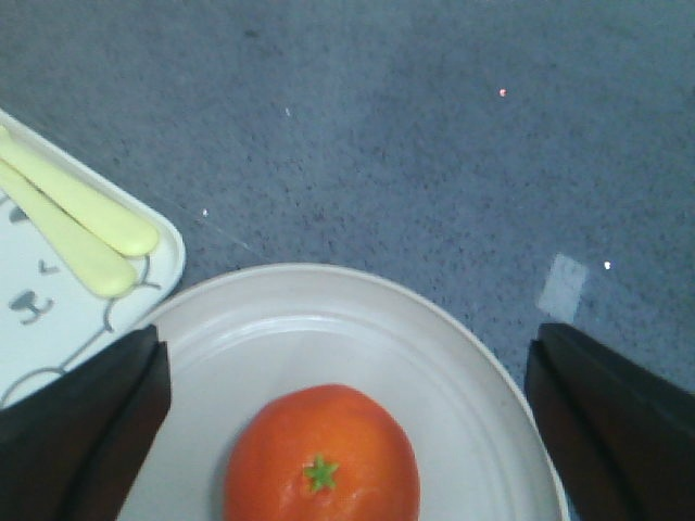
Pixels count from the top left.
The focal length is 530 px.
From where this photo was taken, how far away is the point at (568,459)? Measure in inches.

3.6 inches

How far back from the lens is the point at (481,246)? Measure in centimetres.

32.1 centimetres

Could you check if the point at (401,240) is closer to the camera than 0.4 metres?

Yes

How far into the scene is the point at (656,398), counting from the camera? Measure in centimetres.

7.3 centimetres

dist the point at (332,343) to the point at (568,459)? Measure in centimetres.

17.2 centimetres

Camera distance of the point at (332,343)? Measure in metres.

0.257 metres

